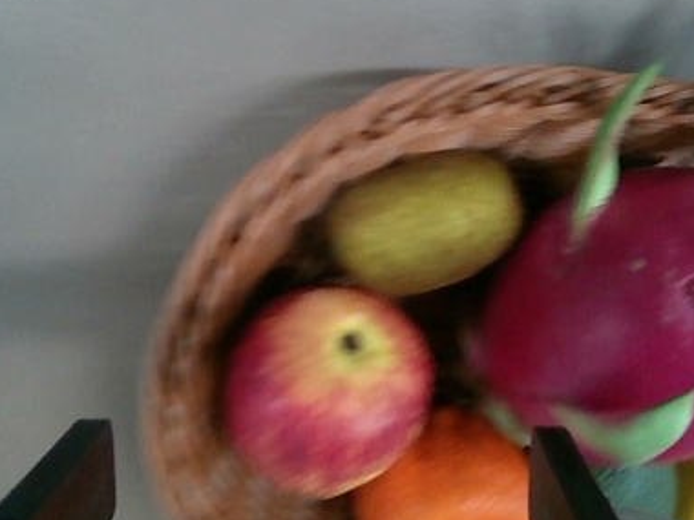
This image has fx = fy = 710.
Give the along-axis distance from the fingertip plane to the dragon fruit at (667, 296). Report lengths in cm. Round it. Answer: 5
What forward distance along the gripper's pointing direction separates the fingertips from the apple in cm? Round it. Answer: 7
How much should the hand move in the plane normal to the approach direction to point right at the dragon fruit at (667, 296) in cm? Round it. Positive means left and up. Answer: (-10, 3)
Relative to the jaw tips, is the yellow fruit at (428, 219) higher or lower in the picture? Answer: Higher
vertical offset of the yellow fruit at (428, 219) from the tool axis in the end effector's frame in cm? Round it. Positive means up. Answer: 5
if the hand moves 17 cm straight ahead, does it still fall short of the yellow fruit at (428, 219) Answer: Nope
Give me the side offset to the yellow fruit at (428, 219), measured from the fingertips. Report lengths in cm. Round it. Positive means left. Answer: -3
